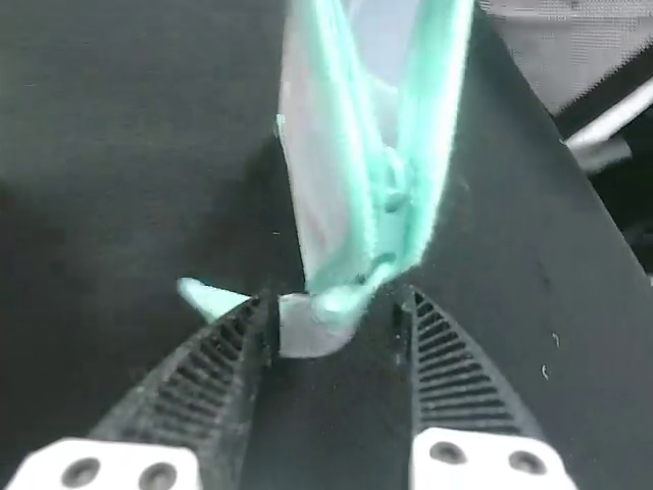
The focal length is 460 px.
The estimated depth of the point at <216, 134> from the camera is 29.4 centimeters.
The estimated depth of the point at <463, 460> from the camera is 7.5 centimeters.
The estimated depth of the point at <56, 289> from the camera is 22.0 centimeters.
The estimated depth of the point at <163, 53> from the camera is 30.3 centimeters.
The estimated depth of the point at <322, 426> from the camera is 24.4 centimeters.
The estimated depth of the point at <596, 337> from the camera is 35.9 centimeters.
